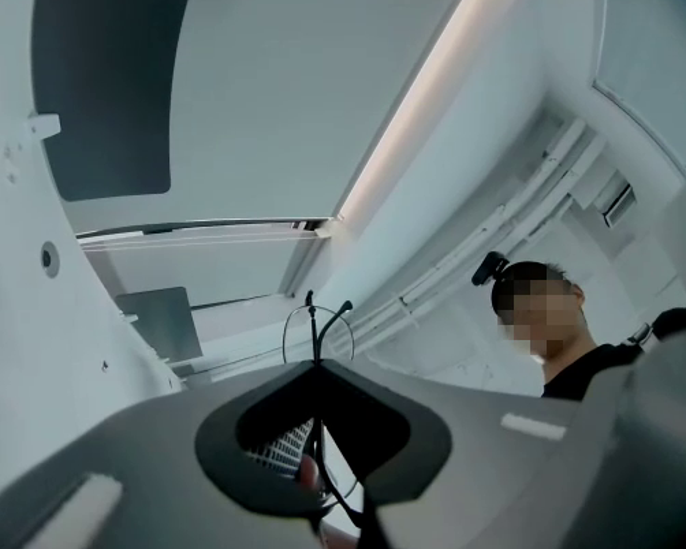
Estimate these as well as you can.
What distance separates pixel x=436, y=331 from the camera? Tell me briefly.
Answer: Estimated at 2.31 metres.
Depth reading at pixel x=152, y=198? Tell me briefly.
Answer: The depth is 0.44 metres.
What depth would a depth sensor at the camera report for pixel x=219, y=157? Tell me briefly.
Answer: About 0.48 metres.
Give the depth of pixel x=347, y=297 relative to the camera. Tell me briefly.
Answer: Pixel x=347, y=297 sits about 1.77 metres away.
